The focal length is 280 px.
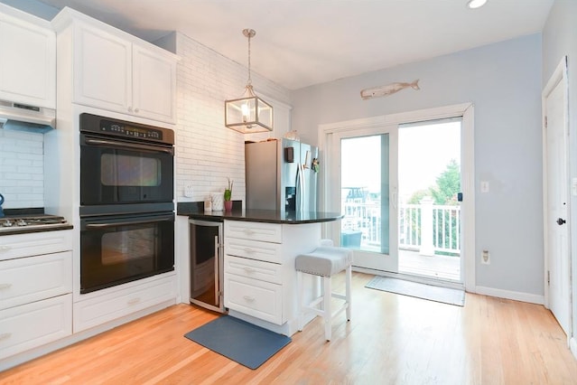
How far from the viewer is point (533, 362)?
1.82 m

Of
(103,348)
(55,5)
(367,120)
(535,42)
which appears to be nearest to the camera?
(103,348)

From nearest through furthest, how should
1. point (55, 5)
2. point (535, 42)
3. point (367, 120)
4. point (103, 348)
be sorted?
point (103, 348) → point (55, 5) → point (535, 42) → point (367, 120)

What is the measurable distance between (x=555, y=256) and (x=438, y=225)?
7.82 feet

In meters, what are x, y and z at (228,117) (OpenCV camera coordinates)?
(-0.63, -0.78, 2.90)

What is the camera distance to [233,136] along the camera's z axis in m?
3.48

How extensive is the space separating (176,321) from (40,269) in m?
1.05

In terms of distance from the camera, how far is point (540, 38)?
2795mm

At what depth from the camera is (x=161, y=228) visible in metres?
2.54

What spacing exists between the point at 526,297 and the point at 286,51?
366 cm

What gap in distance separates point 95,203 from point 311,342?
1.92m

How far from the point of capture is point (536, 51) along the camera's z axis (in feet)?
9.23

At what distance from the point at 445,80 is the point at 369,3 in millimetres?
1498

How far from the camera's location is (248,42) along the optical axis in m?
3.00

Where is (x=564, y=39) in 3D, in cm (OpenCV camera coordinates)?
(207, -115, 209)

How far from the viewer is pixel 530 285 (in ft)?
9.27

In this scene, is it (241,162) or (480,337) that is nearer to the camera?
(480,337)

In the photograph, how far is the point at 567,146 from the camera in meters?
2.07

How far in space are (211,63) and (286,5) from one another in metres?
1.16

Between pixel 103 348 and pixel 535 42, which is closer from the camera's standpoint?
pixel 103 348

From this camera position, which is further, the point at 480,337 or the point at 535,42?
the point at 535,42

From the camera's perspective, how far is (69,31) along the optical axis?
79.5 inches

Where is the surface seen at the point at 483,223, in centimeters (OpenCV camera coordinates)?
(214, 34, 306)
